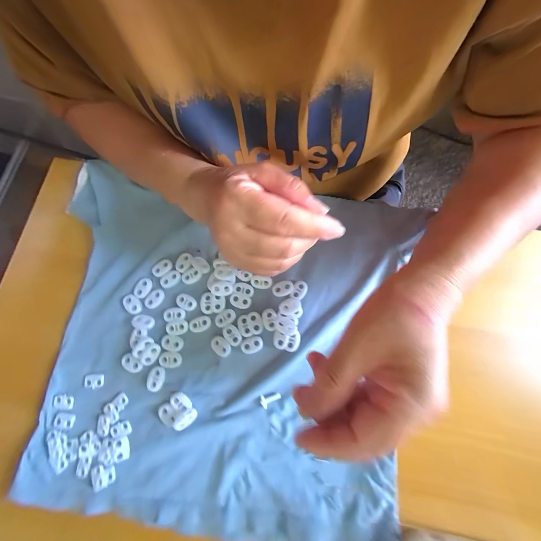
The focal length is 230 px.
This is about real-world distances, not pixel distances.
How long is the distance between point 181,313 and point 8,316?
22.4 centimetres

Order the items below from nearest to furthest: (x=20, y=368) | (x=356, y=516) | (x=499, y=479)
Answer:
(x=356, y=516)
(x=499, y=479)
(x=20, y=368)

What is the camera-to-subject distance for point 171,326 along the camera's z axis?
238mm

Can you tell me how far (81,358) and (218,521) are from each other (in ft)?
0.659

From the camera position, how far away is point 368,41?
0.464 ft

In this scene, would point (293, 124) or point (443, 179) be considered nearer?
point (293, 124)

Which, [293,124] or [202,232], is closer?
[293,124]

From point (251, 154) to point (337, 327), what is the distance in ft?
0.615

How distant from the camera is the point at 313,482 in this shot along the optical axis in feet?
0.693

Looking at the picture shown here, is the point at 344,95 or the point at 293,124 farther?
the point at 293,124

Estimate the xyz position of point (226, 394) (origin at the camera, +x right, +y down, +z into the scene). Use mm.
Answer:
(-43, 121, 226)

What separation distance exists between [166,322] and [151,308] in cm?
2.2

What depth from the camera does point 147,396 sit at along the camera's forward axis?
0.228 m

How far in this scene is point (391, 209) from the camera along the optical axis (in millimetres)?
264

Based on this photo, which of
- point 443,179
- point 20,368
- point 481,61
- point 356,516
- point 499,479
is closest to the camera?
point 481,61

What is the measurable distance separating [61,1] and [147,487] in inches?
14.74

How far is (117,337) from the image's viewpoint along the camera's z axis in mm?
245

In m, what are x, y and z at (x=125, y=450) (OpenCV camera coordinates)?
(-0.137, 0.170, 0.219)

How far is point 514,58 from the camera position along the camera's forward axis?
0.491ft

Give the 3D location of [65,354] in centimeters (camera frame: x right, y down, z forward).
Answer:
(-21.0, 8.6, 23.8)

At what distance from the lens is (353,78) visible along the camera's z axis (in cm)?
15.8

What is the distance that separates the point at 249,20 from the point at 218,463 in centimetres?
34.6

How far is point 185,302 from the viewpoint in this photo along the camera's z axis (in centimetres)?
24.3
